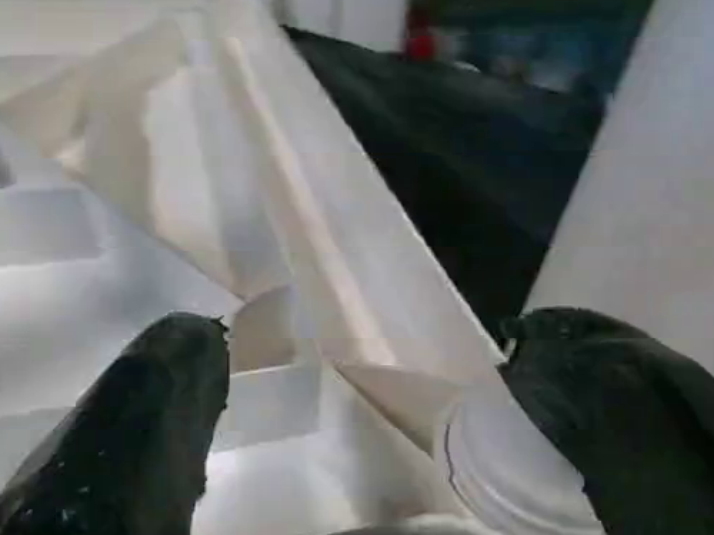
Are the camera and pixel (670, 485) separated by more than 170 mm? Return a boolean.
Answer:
false
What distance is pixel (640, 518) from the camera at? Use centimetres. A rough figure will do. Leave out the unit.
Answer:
8
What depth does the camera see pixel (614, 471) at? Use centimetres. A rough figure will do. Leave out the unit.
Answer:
8
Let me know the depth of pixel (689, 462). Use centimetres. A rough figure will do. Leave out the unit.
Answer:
7
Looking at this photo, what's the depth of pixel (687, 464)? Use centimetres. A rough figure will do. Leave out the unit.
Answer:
7
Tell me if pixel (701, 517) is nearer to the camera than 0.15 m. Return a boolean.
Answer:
true
